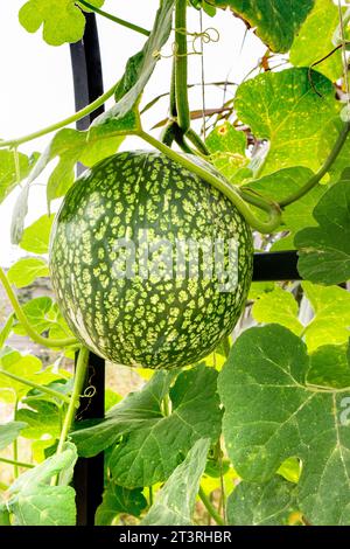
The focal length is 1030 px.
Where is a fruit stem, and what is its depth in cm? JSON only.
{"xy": [223, 188], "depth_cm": 96.6}
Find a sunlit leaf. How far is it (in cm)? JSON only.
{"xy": [287, 115], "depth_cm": 113.1}
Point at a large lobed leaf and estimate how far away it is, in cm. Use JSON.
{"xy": [155, 428], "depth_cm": 110.4}
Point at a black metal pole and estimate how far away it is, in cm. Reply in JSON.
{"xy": [95, 370], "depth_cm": 117.9}
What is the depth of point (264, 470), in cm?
95.3
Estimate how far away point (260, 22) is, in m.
0.891
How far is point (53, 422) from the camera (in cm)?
133.9
